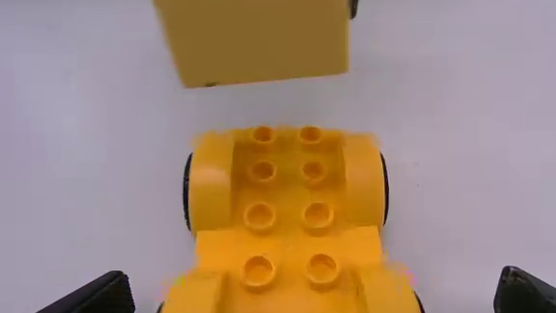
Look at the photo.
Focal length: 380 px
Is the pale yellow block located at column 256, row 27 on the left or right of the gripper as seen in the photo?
left
